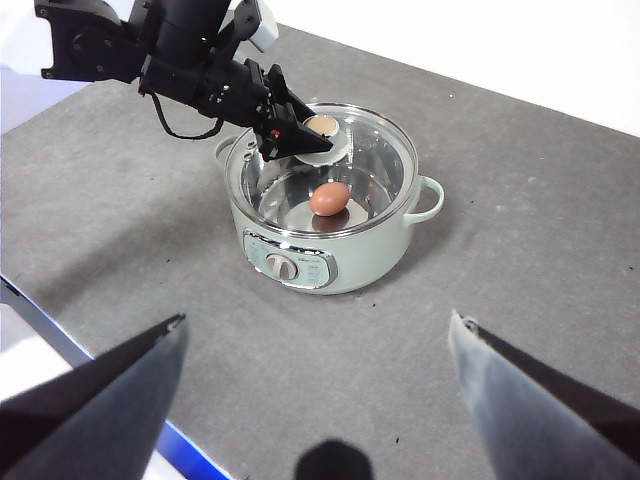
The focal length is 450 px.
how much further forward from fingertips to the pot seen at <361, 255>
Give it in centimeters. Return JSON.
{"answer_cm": 36.2}

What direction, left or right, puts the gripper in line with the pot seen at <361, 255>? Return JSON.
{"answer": "right"}

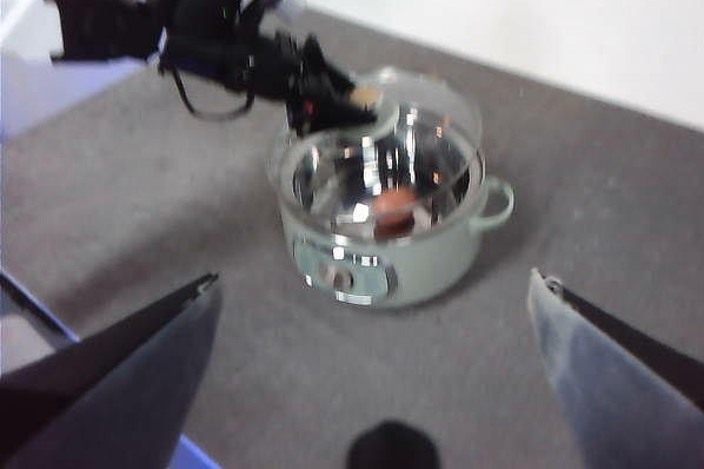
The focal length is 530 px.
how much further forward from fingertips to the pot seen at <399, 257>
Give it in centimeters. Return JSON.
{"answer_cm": 35.7}

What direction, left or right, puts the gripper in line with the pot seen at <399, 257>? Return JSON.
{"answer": "right"}

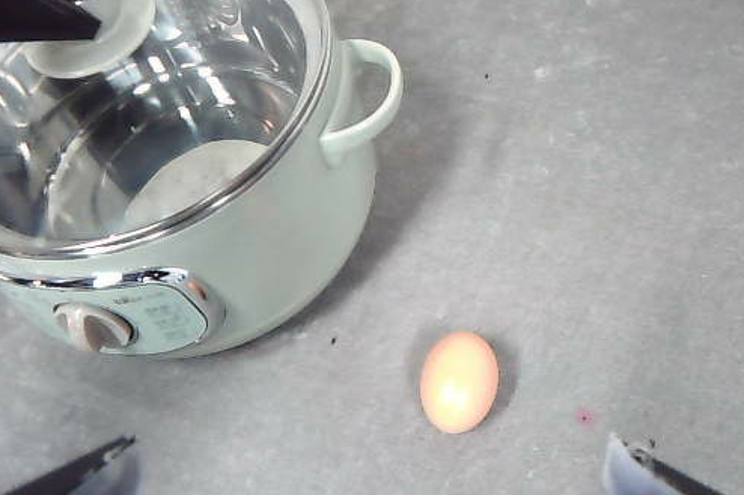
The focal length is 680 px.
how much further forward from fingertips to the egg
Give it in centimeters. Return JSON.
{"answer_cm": 21.5}

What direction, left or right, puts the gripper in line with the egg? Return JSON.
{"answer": "right"}

